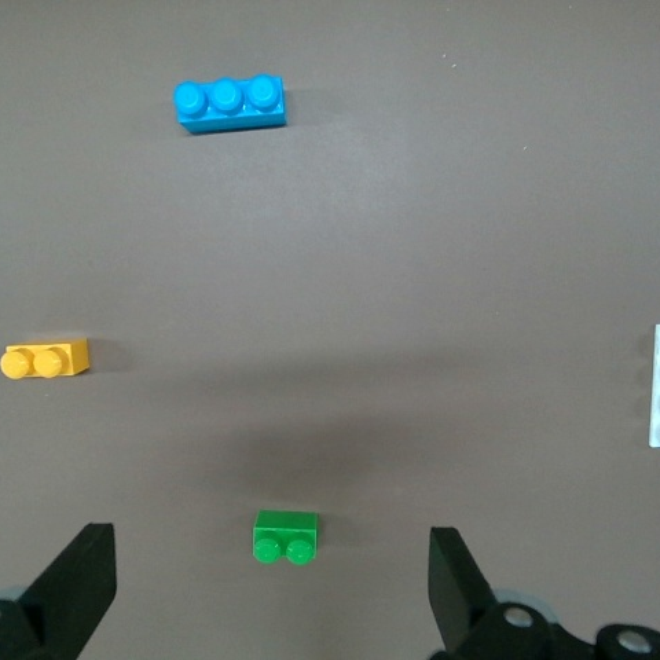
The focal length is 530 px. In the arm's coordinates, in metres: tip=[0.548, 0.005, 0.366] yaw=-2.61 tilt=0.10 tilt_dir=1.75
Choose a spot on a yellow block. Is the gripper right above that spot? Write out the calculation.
Yellow block: pixel (58, 358)
Spot straight below the gripper: (310, 331)
Gap right in the image ≈ -0.232 m
Gap up in the image ≈ -0.014 m
Image right, in the arm's axes = (cos(yaw), sin(yaw)) = (cos(-2.61), sin(-2.61)) = (-0.862, -0.507)
Image up, in the arm's axes = (-sin(yaw), cos(yaw)) = (0.507, -0.862)
Move = gap right × image right + gap up × image up = -0.232 × (-0.862, -0.507) + (-0.014) × (0.507, -0.862) = (0.193, 0.130) m
New position = tip + move = (0.548, 0.005) + (0.193, 0.130) = (0.741, 0.135) m
Distance to move = √(0.193² + 0.130²) = 0.233 m
Lined up (within 0.02 m)? 0.233 ≥ 0.02, so no
